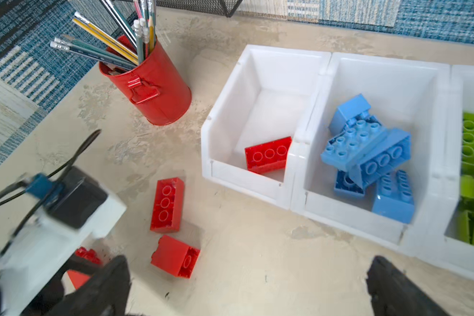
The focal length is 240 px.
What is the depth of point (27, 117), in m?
0.551
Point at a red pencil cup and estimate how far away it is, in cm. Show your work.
Location: (153, 86)
Endpoints: (128, 98), (174, 67)
Size in pixels = sqrt((174 - 128)**2 + (98 - 67)**2) = 55 px
Real size ~ 8.2 cm
Distance from the camera = focal length * real size / size in pixels = 240 * 8.2 / 55 = 35.8 cm
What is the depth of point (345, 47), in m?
0.405
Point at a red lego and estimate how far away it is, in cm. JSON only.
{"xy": [266, 156], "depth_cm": 31.4}
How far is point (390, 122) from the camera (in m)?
0.316
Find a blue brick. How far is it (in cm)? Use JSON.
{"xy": [393, 204], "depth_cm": 22.2}
